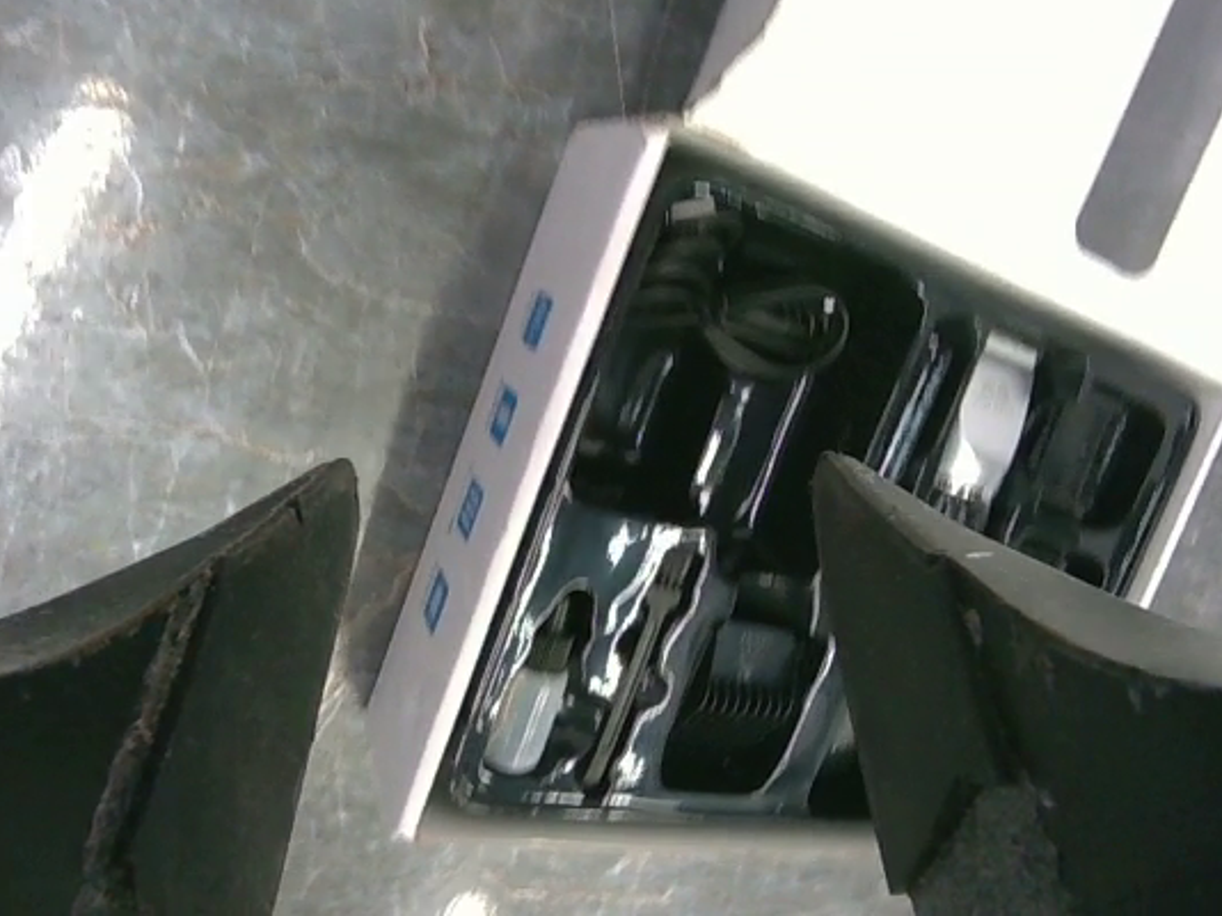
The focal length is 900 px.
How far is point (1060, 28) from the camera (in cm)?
26.1
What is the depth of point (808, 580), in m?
0.294
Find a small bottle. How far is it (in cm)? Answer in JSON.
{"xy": [532, 699], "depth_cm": 26.0}
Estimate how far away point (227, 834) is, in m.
0.093
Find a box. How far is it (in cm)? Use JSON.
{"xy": [934, 74], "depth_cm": 24.8}
